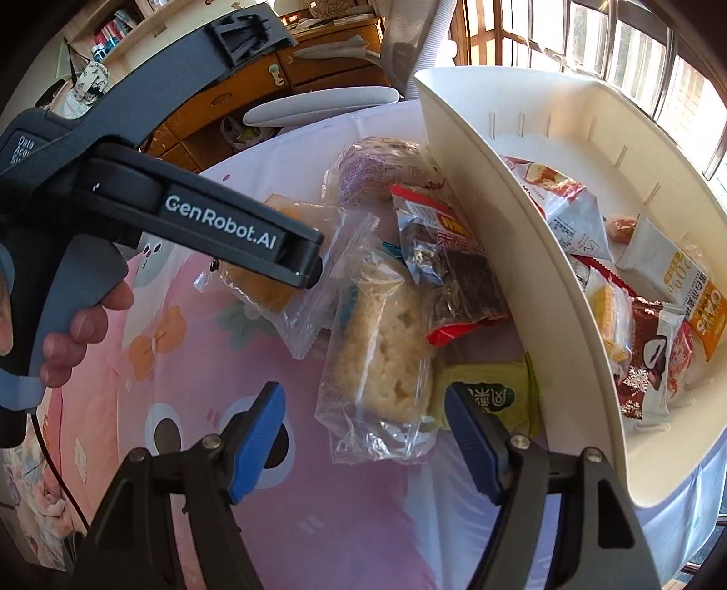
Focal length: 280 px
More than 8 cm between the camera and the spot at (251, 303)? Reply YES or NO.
YES
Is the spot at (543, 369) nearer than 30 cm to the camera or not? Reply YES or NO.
YES
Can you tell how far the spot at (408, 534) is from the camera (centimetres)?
12.7 cm
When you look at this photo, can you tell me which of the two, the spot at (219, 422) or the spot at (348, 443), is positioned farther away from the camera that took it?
The spot at (219, 422)
